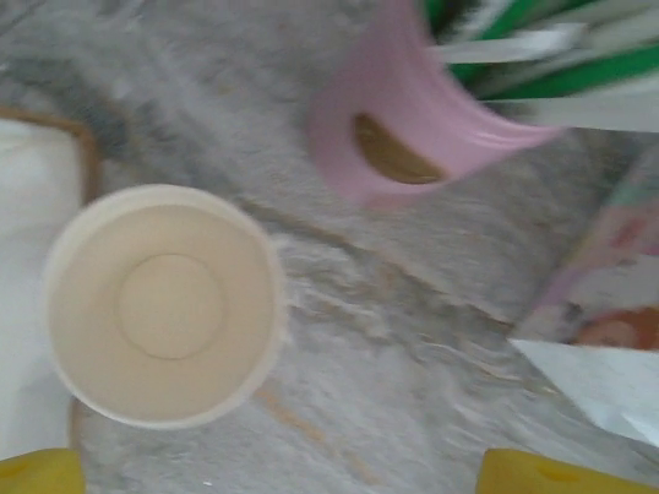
After turning this image 90 degrees to the right, is the white paper bag seen at (610, 294) in the bottom or top half?
bottom
If only the gripper can be moved, which way, right or left, should it go in the camera image to line up with the lidless cup seen at (165, 307)?
left
